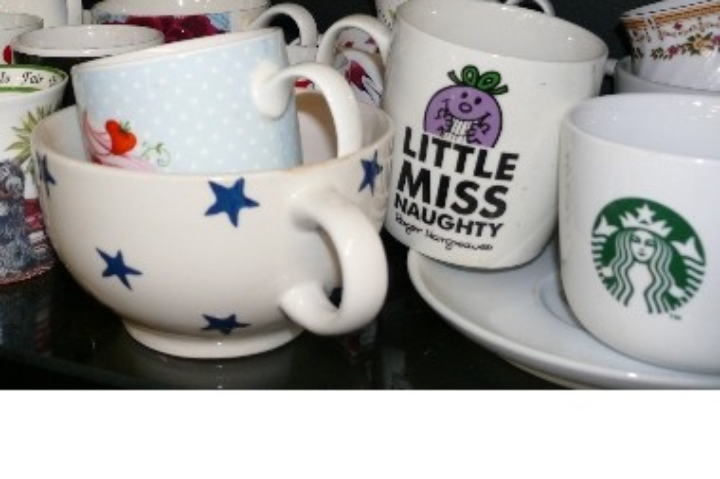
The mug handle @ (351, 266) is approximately 1.6 inches in width.
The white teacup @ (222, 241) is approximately 4.9 inches in width.
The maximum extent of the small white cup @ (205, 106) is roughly 4.3 inches.
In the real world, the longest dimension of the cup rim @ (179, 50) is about 3.3 inches.
